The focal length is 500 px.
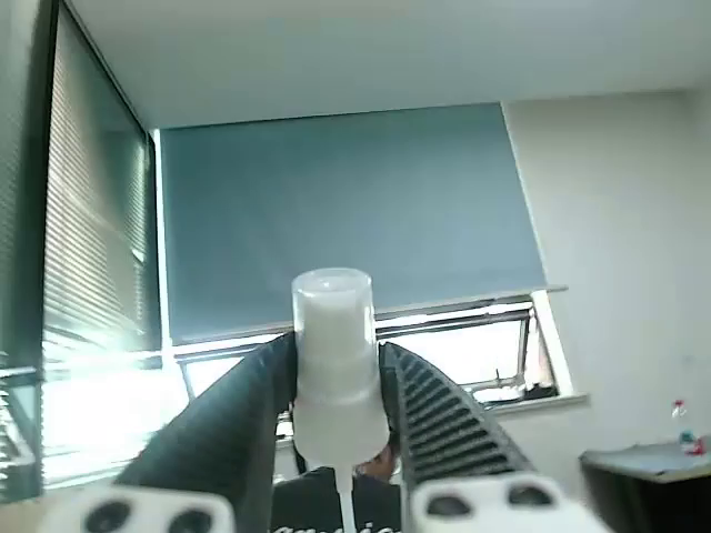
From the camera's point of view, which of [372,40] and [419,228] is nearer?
[372,40]

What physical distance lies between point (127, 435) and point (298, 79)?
135.0 centimetres

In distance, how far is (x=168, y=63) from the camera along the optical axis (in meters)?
1.638

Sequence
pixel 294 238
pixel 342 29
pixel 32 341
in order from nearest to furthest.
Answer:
pixel 32 341 < pixel 342 29 < pixel 294 238

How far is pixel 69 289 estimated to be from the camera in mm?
1285

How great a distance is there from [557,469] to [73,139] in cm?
207.6

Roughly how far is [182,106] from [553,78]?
1.447 meters

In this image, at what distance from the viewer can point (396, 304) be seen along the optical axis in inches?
80.56

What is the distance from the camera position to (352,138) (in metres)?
2.164

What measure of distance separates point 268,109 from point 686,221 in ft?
6.412

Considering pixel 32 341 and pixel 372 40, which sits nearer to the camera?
pixel 32 341

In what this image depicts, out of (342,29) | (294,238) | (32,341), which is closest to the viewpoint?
(32,341)

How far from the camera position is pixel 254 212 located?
205.9 centimetres

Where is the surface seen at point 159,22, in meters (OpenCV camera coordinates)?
(-0.609, -0.715, 1.470)

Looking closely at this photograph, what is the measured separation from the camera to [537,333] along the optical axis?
7.591 feet

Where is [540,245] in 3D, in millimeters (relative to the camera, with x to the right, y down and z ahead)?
(763, -93, 2214)

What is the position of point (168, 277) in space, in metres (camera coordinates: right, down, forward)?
(-0.785, 0.040, 1.979)

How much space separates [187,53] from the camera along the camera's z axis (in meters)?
1.603

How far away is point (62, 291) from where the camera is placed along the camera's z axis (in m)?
1.256

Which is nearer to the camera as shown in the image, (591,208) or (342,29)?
(342,29)

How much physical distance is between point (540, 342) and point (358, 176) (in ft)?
3.664

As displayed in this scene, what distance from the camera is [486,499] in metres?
0.073

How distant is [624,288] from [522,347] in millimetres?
524
